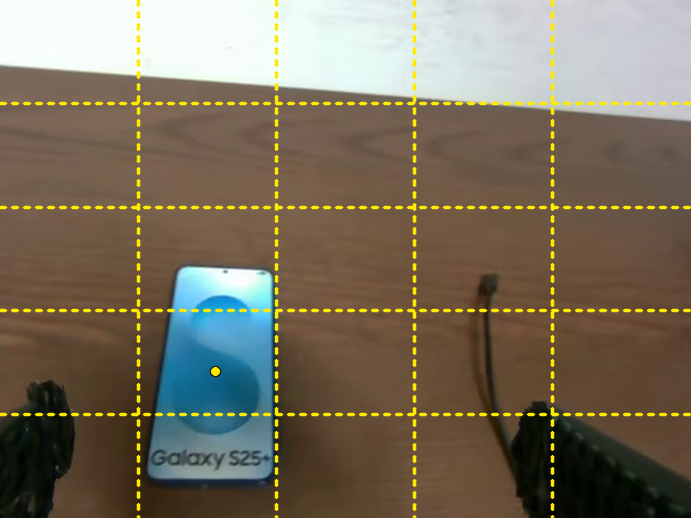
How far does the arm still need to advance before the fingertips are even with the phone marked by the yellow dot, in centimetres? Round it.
17 centimeters.
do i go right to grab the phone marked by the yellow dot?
No.
